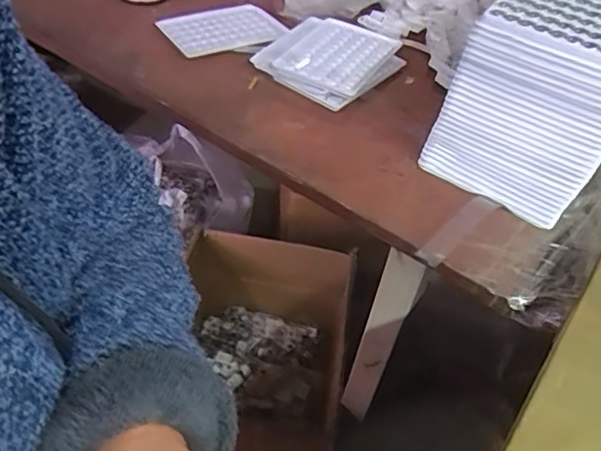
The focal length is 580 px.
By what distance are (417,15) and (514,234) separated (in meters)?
0.349

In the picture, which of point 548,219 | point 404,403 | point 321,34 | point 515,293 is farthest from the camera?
point 404,403

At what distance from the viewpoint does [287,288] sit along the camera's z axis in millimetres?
1093

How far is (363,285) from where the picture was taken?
1.115 m

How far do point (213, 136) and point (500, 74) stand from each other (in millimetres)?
262

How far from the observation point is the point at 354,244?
3.494ft

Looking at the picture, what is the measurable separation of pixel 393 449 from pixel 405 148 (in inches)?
22.61

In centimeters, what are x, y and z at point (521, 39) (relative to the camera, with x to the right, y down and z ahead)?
(15.9, -13.4, 42.5)

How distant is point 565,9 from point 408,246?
214 mm

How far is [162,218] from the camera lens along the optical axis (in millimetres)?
380

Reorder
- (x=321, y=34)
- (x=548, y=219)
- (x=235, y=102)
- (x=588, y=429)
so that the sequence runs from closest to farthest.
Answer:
(x=588, y=429) < (x=548, y=219) < (x=235, y=102) < (x=321, y=34)

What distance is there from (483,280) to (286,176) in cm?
18.7

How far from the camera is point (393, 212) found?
49.0cm

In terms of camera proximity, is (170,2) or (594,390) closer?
(594,390)

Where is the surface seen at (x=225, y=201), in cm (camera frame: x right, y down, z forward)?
(-14.6, -4.7, 113.9)

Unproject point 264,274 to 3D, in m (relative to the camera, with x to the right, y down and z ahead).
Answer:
(-0.068, 0.092, 1.098)

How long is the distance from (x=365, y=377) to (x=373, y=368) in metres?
0.023

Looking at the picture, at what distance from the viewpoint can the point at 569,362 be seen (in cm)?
34.8

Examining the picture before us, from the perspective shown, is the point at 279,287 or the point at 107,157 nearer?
the point at 107,157

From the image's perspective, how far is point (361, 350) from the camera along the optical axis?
694mm

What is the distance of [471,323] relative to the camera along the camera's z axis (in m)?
1.036

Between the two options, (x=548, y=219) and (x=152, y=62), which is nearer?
(x=548, y=219)

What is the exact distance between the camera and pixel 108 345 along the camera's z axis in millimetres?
270
